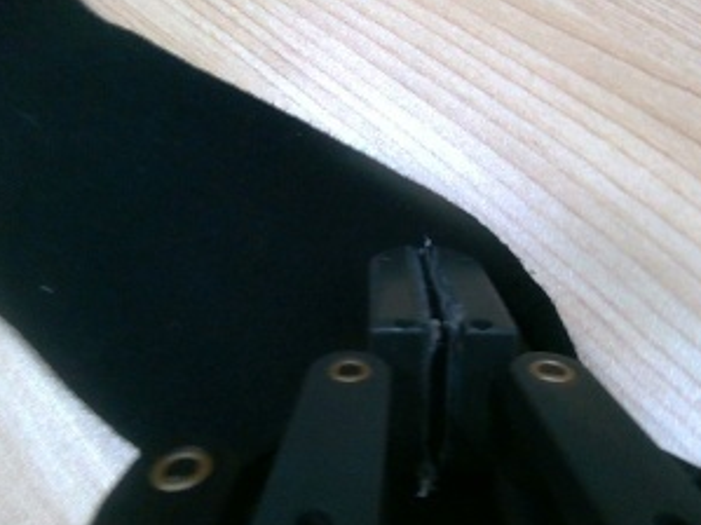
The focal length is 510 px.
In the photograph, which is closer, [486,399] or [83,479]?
[486,399]

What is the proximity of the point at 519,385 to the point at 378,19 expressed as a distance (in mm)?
121

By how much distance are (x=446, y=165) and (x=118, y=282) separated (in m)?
0.08

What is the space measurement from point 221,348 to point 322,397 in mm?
35

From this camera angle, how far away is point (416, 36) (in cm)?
14.6

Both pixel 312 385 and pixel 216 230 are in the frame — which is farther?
pixel 216 230

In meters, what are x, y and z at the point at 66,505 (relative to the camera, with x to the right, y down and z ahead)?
(-0.057, 0.049, 0.104)

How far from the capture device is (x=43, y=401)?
0.368 ft

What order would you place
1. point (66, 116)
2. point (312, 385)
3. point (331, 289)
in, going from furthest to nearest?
point (66, 116)
point (331, 289)
point (312, 385)

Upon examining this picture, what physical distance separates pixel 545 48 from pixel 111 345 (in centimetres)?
13.3

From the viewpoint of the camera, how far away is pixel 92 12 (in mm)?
148

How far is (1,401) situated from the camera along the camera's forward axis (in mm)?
113

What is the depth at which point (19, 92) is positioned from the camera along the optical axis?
0.422 ft

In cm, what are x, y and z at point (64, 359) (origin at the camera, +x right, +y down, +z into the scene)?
(-5.3, 1.8, 9.7)

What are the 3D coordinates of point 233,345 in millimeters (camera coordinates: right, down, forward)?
(-21, 15, 95)

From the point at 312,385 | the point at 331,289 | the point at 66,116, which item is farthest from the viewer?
the point at 66,116

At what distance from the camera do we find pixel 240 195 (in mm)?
109

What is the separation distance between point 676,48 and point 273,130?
4.50 inches

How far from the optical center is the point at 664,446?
100mm

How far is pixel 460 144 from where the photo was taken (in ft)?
0.43

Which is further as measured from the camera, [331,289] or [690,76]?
[690,76]

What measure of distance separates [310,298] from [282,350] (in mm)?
11

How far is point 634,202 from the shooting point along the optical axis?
122 mm
